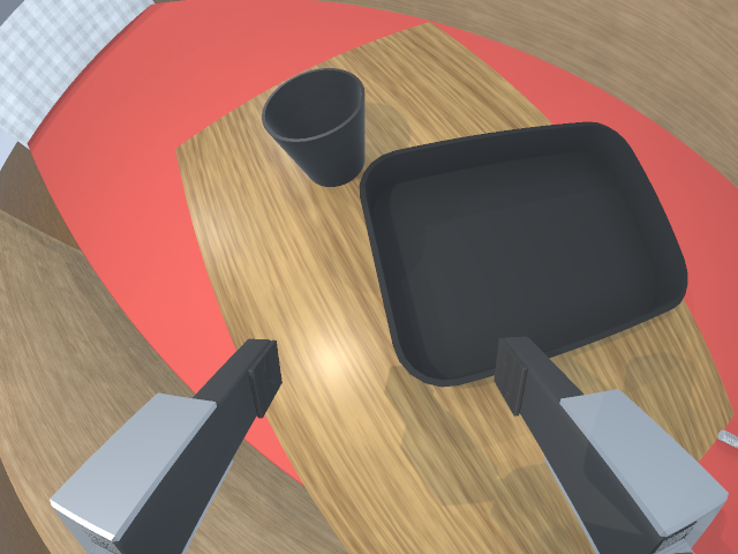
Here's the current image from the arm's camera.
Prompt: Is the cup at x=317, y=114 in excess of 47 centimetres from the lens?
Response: No.

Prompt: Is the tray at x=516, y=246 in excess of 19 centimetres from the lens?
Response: Yes.

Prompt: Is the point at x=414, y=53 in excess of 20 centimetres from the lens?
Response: Yes.

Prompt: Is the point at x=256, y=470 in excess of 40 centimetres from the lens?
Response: Yes.

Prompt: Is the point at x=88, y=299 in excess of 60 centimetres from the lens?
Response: Yes.

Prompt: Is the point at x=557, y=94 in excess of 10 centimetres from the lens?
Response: Yes.

